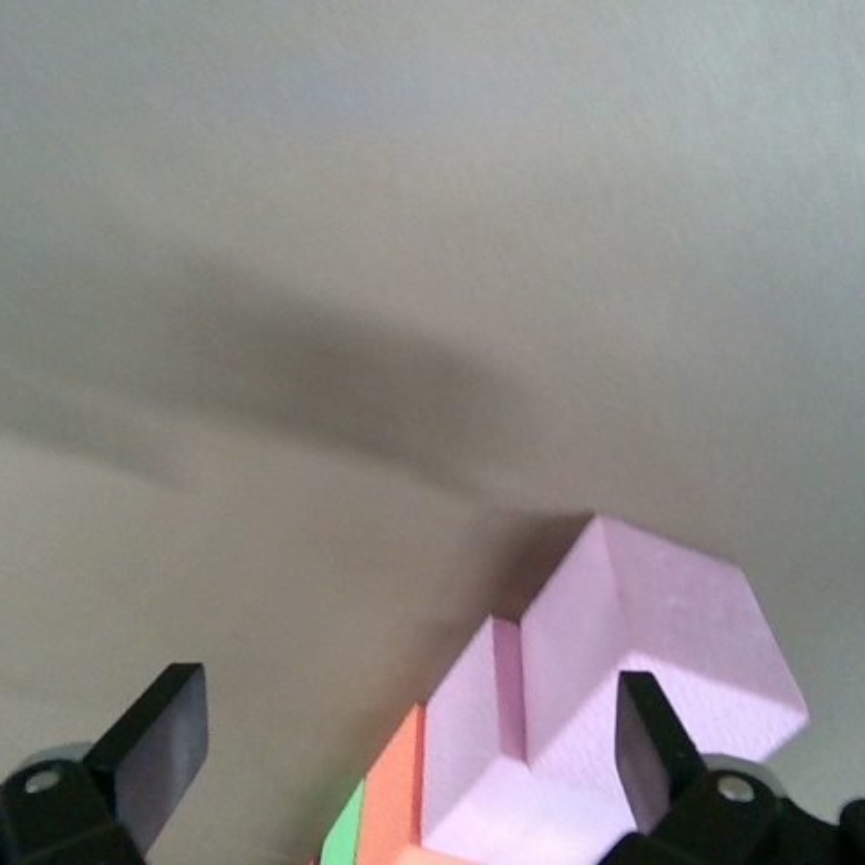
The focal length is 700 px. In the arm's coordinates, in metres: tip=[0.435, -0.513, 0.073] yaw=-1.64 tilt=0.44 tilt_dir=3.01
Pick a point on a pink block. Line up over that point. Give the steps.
Pink block: pixel (633, 602)
Going straight down, the gripper lands at: (430, 504)
Offset right in the image ≈ 0.061 m
Offset up in the image ≈ -0.007 m
Image right, in the arm's axes = (cos(yaw), sin(yaw)) = (cos(-1.64), sin(-1.64)) = (-0.069, -0.998)
Image up, in the arm's axes = (-sin(yaw), cos(yaw)) = (0.998, -0.069)
Move = offset right · image right + offset up · image up = 0.061 · (-0.069, -0.998) + (-0.007) · (0.998, -0.069) = (-0.011, -0.060) m
Target = tip + move = (0.435, -0.513) + (-0.011, -0.060) = (0.424, -0.573) m
Distance to move = √((-0.011)² + (-0.060)²) = 0.061 m
Lined up already (within 0.02 m)? 0.061 ≥ 0.02, so no
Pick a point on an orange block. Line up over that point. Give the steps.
Orange block: pixel (391, 801)
Going straight down, the gripper lands at: (430, 504)
Offset right in the image ≈ -0.018 m
Offset up in the image ≈ -0.119 m
Image right, in the arm's axes = (cos(yaw), sin(yaw)) = (cos(-1.64), sin(-1.64)) = (-0.069, -0.998)
Image up, in the arm's axes = (-sin(yaw), cos(yaw)) = (0.998, -0.069)
Move = offset right · image right + offset up · image up = -0.018 · (-0.069, -0.998) + (-0.119) · (0.998, -0.069) = (-0.118, 0.026) m
Target = tip + move = (0.435, -0.513) + (-0.118, 0.026) = (0.317, -0.487) m
Distance to move = √((-0.118)² + 0.026²) = 0.121 m
Lined up already (within 0.02 m)? 0.121 ≥ 0.02, so no
